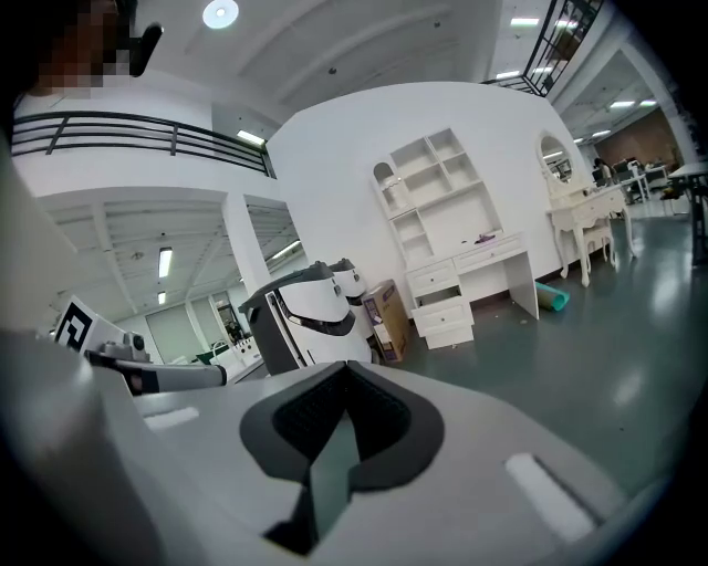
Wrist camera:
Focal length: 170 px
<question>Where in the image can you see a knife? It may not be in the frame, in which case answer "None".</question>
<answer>None</answer>
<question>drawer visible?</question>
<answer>Yes</answer>
